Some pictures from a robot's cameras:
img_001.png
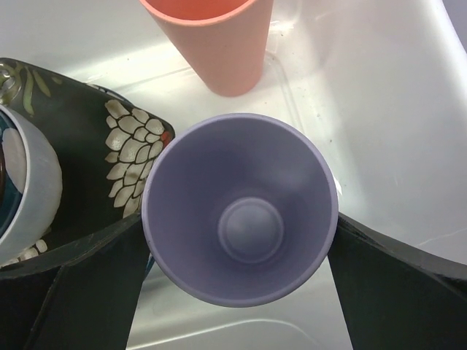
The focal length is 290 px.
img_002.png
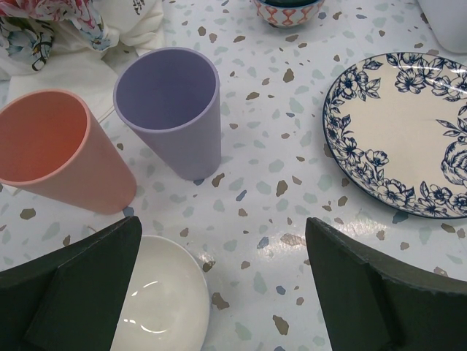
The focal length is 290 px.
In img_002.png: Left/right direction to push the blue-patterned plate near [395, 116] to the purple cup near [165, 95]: left.
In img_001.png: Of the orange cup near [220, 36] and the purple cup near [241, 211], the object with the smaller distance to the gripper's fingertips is the purple cup.
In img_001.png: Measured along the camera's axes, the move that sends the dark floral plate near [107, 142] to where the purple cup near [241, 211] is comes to 10.8cm to the right, 5.1cm down and 3.8cm back.
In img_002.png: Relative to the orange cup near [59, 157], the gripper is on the right.
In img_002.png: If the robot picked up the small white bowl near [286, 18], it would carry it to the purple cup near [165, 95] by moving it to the left in the frame.
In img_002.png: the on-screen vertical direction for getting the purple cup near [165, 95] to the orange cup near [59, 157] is down
